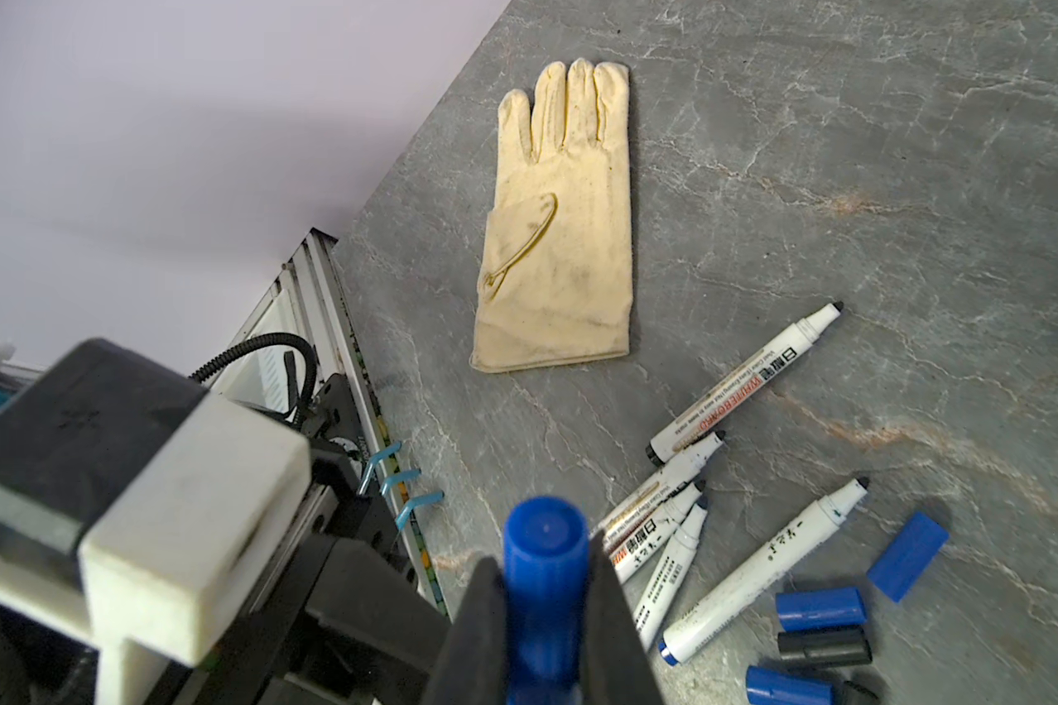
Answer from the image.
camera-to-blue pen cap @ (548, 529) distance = 8.2 cm
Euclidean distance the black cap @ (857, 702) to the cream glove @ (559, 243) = 28.3 cm
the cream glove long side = 23.3 cm
